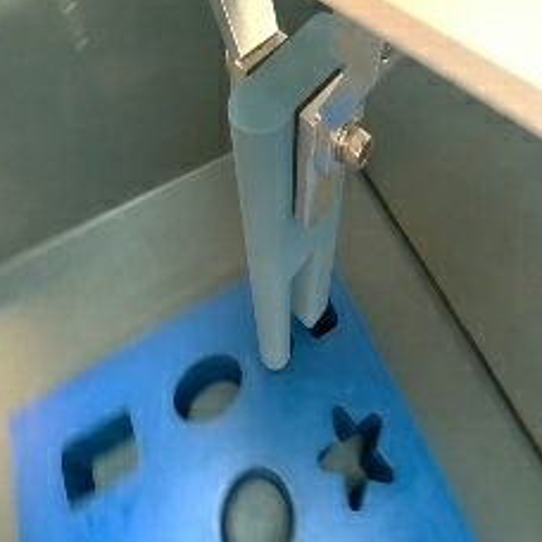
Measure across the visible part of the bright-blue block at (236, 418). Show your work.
Real size ≈ 25.7 cm
Opposite edges: (13, 418), (412, 418)
Size in the image = 412 - 13 = 399 px
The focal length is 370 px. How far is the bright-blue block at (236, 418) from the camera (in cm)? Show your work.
Depth = focal length × real size / size in the image = 370 × 25.7 / 399 = 23.8 cm
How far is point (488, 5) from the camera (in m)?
0.06
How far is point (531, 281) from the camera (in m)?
0.28
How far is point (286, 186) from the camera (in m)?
0.14
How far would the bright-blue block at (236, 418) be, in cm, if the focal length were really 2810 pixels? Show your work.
Depth = focal length × real size / size in the image = 2810 × 25.7 / 399 = 181.0 cm
